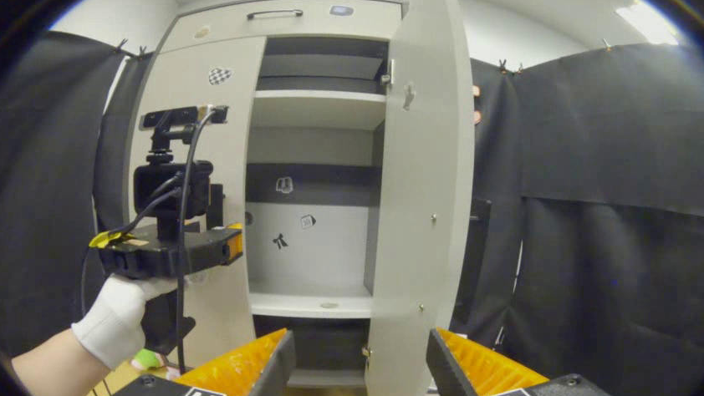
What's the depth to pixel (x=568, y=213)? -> 78 centimeters
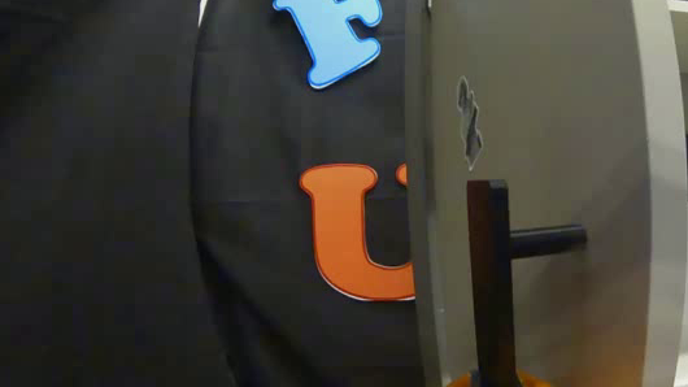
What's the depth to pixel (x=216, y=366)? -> 85 centimeters
